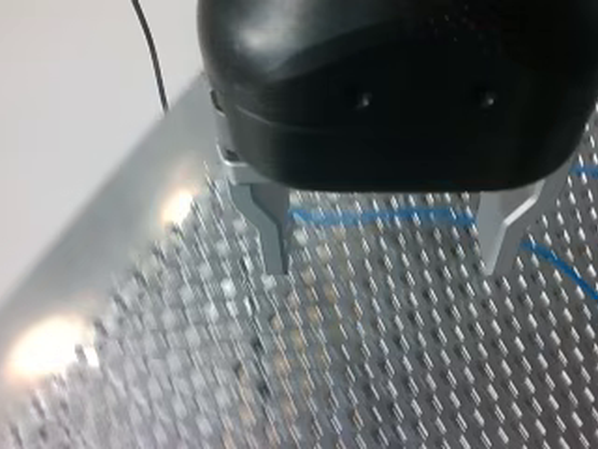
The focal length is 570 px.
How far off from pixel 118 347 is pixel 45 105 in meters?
0.182

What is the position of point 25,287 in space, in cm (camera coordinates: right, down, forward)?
(-18.1, 4.2, 39.4)

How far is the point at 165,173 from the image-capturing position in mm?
419

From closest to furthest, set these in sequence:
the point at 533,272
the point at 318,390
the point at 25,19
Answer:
the point at 318,390 → the point at 533,272 → the point at 25,19

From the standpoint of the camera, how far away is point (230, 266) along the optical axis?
0.404 metres

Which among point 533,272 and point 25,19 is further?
point 25,19

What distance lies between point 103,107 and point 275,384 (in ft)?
0.773

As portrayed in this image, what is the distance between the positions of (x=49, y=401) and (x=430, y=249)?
0.277 metres

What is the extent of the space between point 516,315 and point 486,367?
4.5 centimetres

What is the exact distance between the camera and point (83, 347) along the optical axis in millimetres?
386

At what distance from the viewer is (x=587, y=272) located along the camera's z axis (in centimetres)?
41.6

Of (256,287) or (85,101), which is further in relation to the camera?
(85,101)

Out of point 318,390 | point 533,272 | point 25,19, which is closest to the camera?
point 318,390

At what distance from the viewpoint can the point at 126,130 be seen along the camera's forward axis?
1.409 ft

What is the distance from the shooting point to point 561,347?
401mm

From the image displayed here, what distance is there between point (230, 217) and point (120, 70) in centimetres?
14.0

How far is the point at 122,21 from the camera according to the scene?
1.470ft

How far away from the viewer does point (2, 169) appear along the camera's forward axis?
1.360 ft

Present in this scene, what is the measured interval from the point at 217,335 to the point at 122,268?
0.263ft

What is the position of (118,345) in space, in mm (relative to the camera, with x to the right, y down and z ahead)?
(-119, 80, 387)

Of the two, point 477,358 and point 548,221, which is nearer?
point 477,358

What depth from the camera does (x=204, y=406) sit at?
37.9 cm

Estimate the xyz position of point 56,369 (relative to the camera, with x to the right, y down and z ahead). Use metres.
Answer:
(-0.157, 0.094, 0.381)
